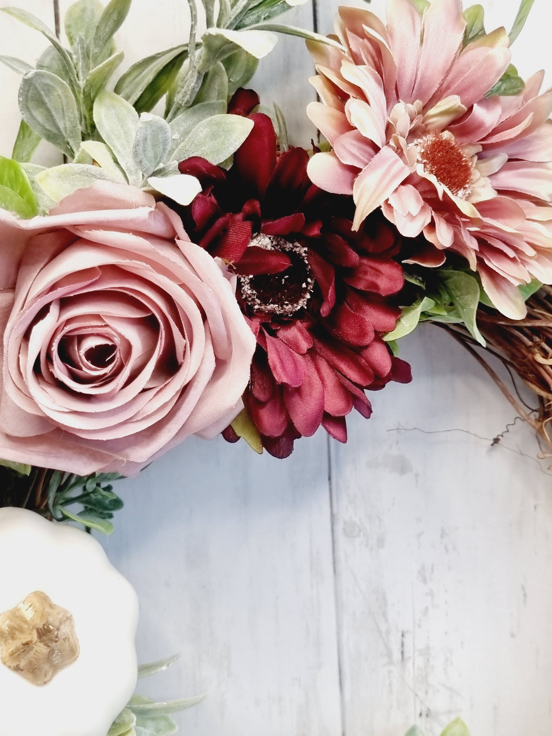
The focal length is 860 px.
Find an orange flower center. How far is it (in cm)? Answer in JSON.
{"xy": [446, 162], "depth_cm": 24.7}
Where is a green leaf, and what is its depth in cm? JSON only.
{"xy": [118, 131], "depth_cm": 22.4}
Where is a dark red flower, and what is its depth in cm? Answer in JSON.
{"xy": [300, 284], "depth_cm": 25.0}
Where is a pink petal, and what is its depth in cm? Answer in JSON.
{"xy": [377, 183], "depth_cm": 22.8}
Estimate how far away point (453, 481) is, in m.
0.302
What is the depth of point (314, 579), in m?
0.295
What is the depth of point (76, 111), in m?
0.229
